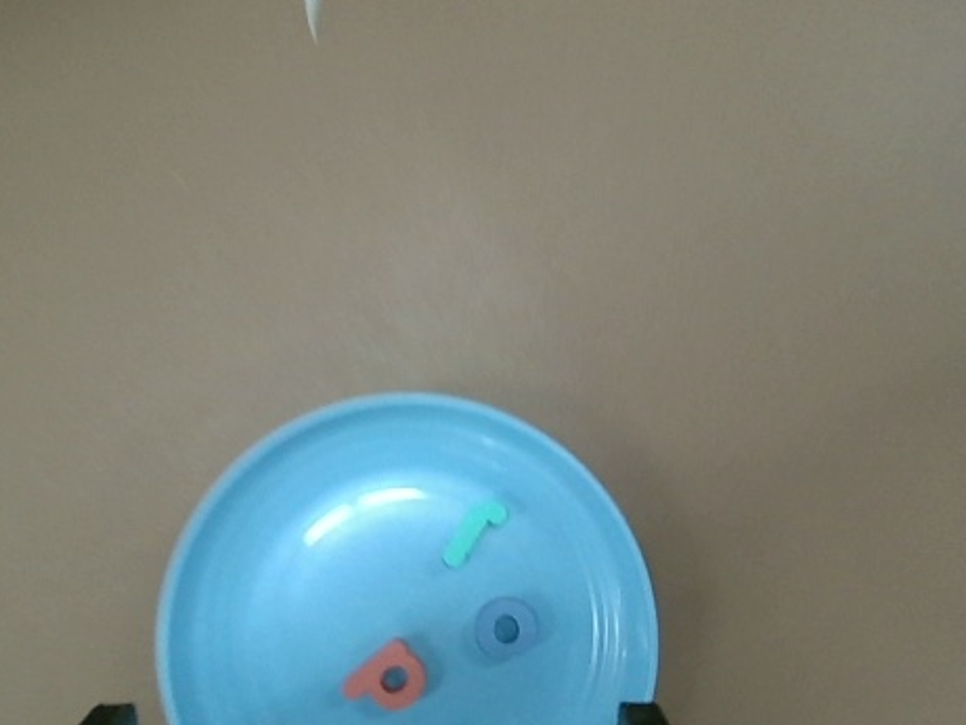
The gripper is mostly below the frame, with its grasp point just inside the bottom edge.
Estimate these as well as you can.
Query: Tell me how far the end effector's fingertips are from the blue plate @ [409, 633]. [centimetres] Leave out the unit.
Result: 17.3
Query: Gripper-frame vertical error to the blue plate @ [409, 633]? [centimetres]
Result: down by 4.4
